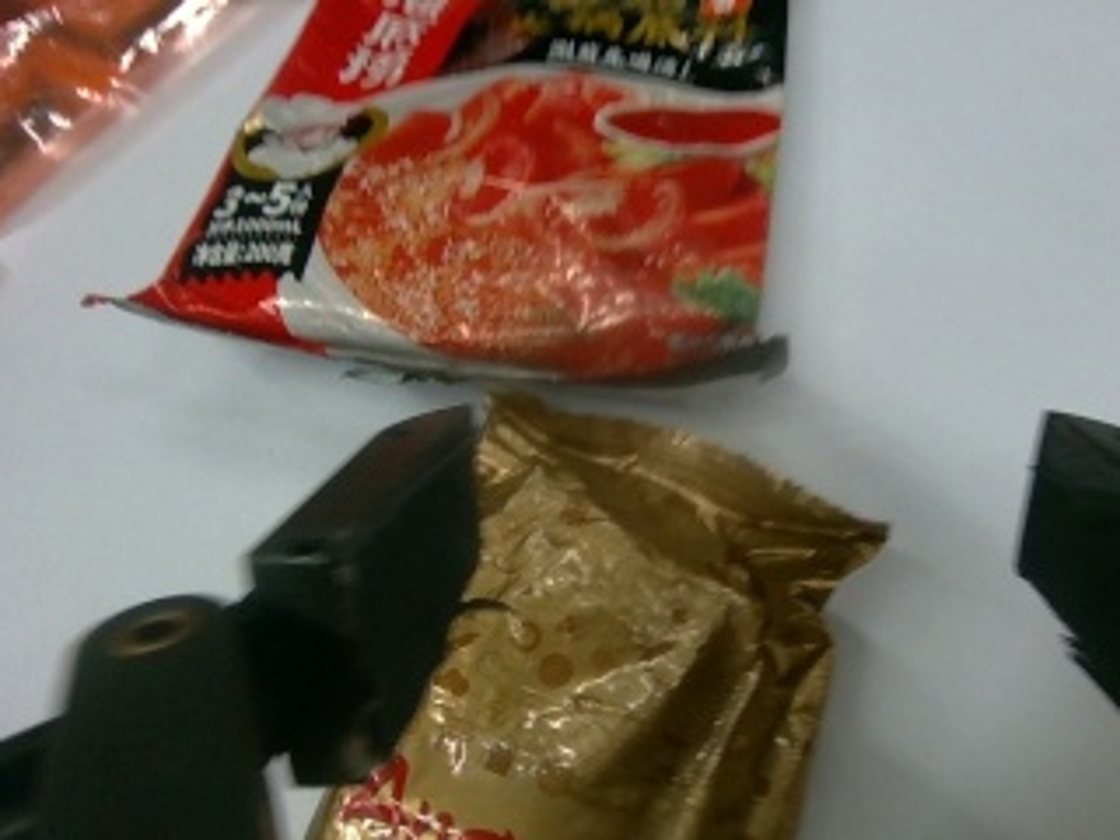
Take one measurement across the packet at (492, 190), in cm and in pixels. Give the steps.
Actual size ~ 13.5 cm
Endpoints: (211, 190), (771, 190)
Size in the image = 771 - 211 = 560 px
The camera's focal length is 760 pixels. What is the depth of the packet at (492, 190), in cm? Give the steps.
Distance = focal length * actual size / size in the image = 760 * 13.5 / 560 = 18.3 cm
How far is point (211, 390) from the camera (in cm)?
19.4
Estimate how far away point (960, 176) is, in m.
0.230
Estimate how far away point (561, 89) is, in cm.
20.2
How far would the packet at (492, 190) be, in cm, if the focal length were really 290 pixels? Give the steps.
Distance = focal length * actual size / size in the image = 290 * 13.5 / 560 = 7.0 cm
